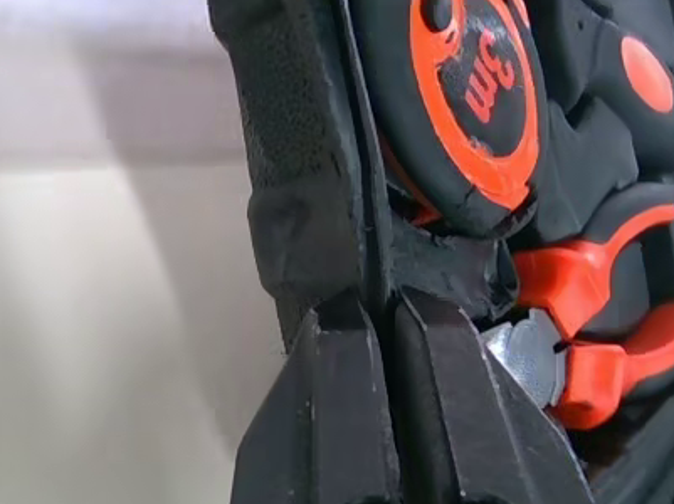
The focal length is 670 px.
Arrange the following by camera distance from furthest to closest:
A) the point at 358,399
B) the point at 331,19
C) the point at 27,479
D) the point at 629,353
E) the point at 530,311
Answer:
1. the point at 629,353
2. the point at 530,311
3. the point at 27,479
4. the point at 331,19
5. the point at 358,399

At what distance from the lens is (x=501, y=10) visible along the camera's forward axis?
5.20 inches

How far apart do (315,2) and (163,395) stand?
0.278 ft

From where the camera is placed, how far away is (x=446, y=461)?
6.2cm

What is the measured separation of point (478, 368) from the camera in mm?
73

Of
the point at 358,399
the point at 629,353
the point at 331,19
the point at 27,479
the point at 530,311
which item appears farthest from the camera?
the point at 629,353

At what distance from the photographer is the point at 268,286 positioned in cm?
11.0

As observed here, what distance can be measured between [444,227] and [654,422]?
8.6cm

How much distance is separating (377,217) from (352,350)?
2.5 centimetres

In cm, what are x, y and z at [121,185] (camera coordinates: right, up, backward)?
(-5.2, 1.6, -15.8)

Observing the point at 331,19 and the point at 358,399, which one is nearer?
the point at 358,399

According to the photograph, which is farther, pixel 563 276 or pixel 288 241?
pixel 563 276

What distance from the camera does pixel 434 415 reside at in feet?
0.218

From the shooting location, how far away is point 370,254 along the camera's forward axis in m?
0.094

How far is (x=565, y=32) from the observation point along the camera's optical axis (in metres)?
0.157

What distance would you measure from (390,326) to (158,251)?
80 millimetres

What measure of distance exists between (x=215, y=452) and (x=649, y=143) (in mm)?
144

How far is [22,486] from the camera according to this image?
0.115m

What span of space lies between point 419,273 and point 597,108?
8.6 centimetres

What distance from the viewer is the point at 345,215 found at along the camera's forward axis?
0.309 feet

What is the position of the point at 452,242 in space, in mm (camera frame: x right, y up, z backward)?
(21, 2, -122)

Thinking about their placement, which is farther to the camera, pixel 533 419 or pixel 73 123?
pixel 73 123

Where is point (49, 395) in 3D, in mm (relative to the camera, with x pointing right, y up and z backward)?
(-55, -28, -125)
